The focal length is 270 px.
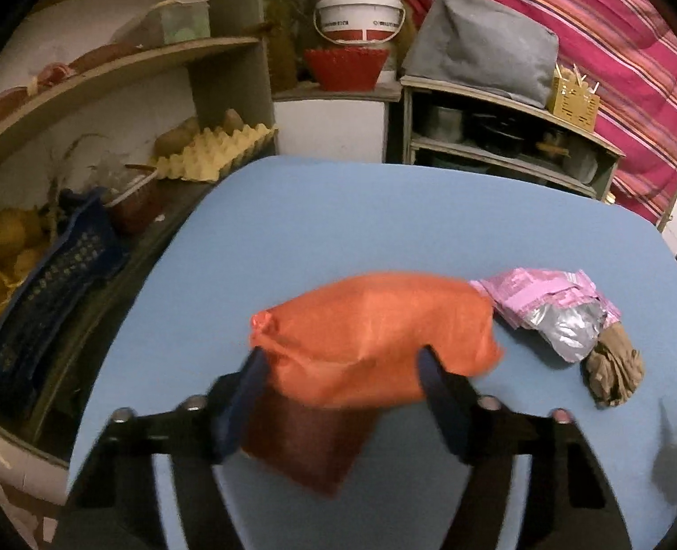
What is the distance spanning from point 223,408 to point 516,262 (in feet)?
0.70

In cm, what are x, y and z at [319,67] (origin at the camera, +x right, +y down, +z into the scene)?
(-5.1, -54.3, 56.5)

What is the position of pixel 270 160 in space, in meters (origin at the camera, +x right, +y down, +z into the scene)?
(-0.086, -0.144, 0.317)

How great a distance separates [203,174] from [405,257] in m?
0.47

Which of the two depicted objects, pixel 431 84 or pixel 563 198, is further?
pixel 431 84

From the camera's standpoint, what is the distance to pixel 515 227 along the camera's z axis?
0.686ft

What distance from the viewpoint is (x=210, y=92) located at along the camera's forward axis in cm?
58.7

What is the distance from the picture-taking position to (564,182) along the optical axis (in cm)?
62.9

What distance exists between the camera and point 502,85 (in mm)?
560

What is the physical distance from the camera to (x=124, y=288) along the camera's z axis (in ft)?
1.05

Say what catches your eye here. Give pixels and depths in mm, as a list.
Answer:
- orange wrapper [375, 336]: 111 mm
- table [384, 215]: 224 mm

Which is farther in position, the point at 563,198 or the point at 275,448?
the point at 563,198

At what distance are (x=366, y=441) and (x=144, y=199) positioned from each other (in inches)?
18.88

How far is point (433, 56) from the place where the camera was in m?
0.64

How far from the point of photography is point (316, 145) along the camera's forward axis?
0.69 meters

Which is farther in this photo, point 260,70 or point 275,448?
point 260,70

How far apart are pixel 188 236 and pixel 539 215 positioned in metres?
0.35

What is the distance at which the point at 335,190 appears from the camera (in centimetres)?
25.5
